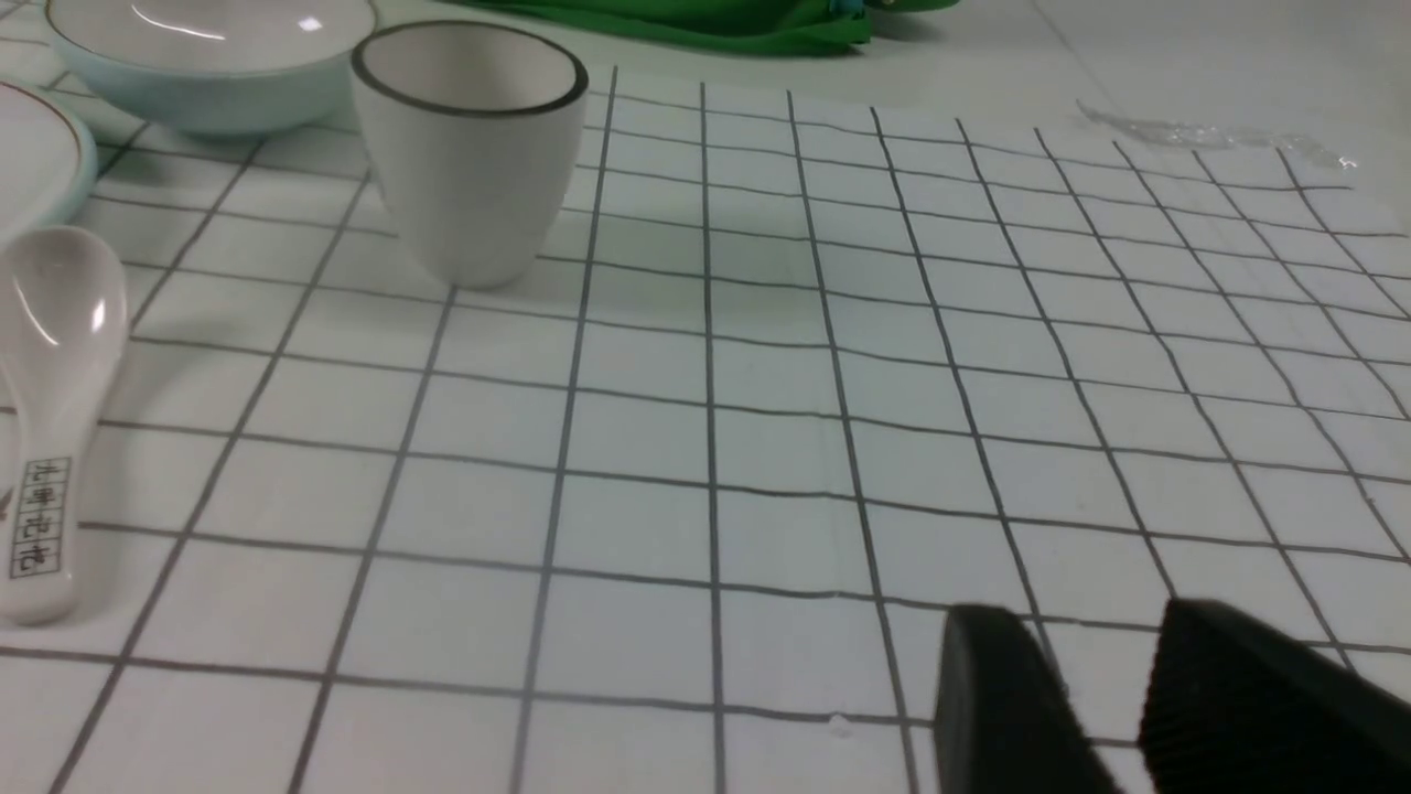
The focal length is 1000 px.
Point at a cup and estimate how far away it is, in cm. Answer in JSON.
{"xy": [467, 86], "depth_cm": 36.8}
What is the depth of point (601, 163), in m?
0.462
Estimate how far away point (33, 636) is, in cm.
23.8
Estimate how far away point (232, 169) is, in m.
0.407
